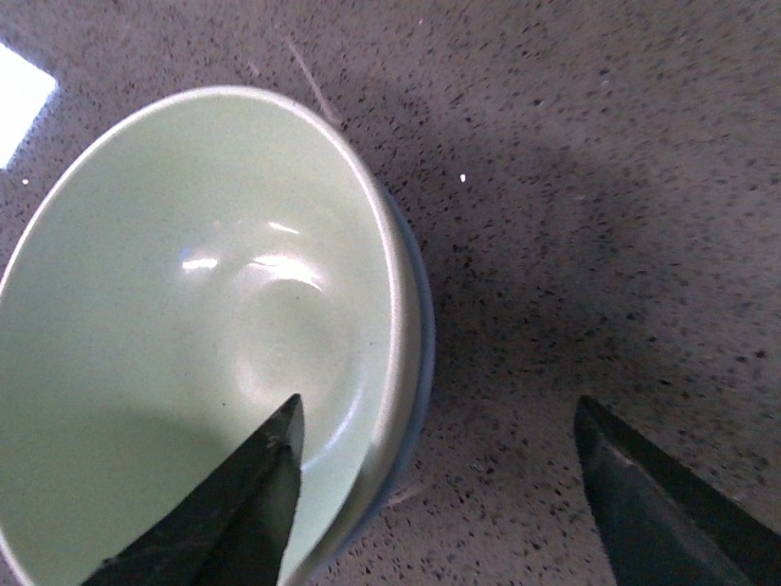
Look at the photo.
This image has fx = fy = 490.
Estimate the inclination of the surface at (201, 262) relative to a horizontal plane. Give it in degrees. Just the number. 51
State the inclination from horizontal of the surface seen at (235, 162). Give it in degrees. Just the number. 75
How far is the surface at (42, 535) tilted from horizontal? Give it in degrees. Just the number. 83
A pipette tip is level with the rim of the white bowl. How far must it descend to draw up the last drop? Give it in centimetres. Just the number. 6.7
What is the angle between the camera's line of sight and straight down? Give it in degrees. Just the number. 22
